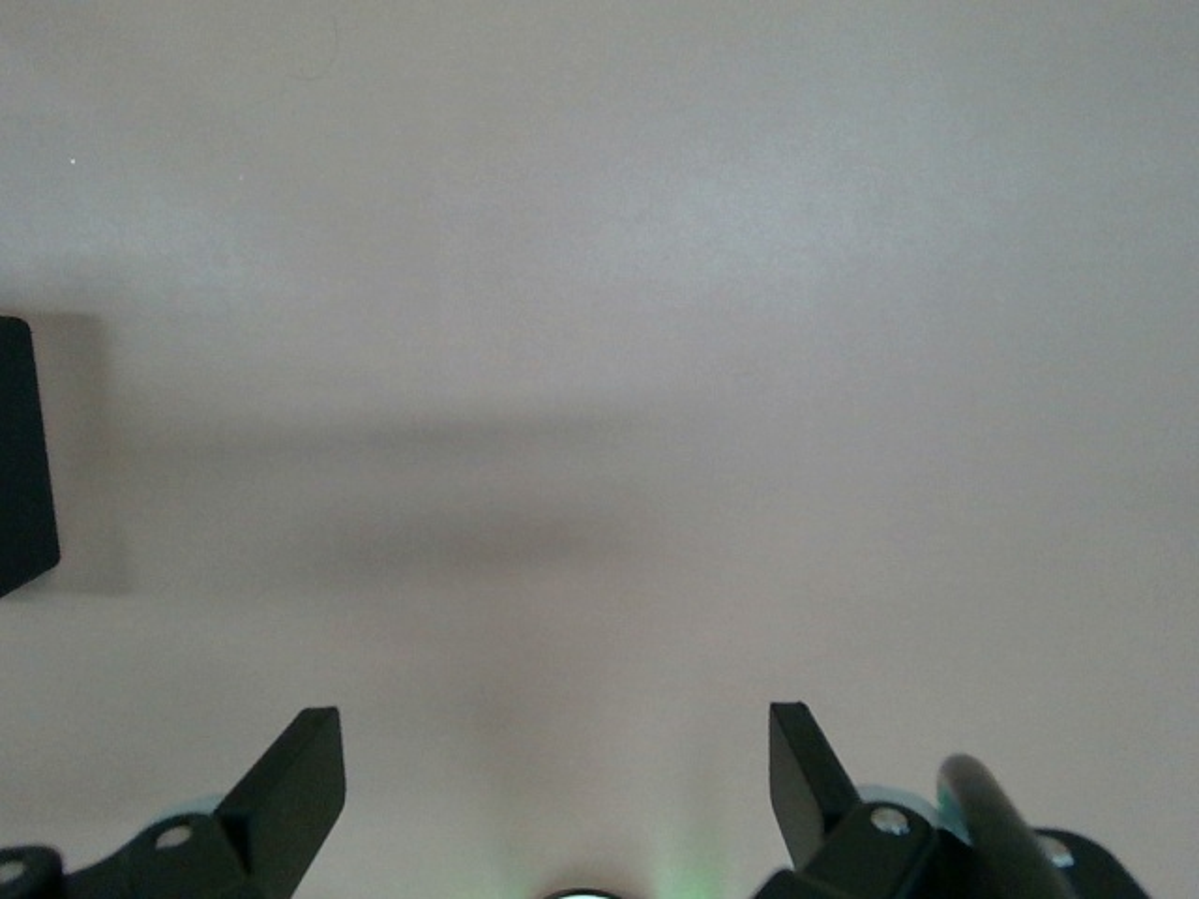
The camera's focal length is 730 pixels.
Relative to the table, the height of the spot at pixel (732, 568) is 0 mm.
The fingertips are 452 mm off the table.
